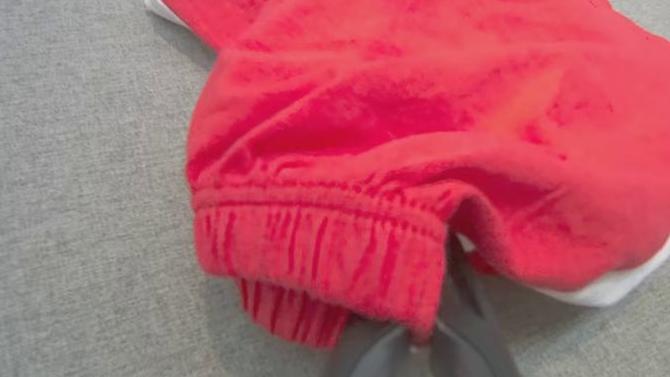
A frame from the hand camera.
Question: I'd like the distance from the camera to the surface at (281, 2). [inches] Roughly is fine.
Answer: 6 in

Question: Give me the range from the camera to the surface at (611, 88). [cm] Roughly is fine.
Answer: 15 cm

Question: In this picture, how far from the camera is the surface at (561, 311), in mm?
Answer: 144 mm

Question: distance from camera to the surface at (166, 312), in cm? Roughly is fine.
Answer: 13 cm

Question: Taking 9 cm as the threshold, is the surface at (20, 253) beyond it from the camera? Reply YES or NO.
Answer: YES

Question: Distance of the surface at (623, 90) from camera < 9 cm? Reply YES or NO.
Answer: NO

